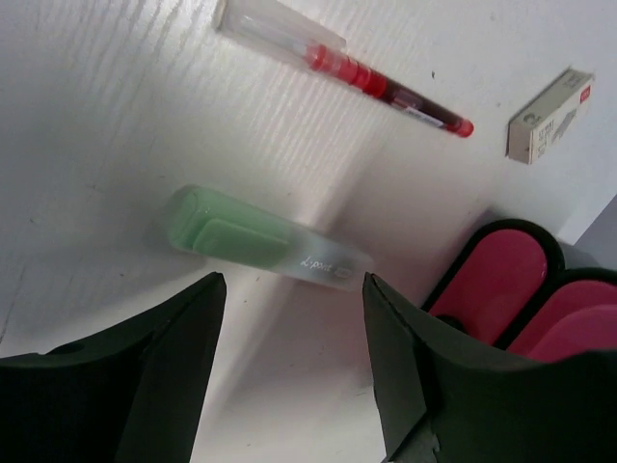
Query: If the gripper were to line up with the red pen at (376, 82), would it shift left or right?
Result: right
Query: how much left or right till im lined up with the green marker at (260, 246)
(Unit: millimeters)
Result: 13 mm to the left
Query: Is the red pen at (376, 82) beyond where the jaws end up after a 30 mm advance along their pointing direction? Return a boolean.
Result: true
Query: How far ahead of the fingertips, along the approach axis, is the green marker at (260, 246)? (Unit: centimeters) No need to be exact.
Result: 1 cm
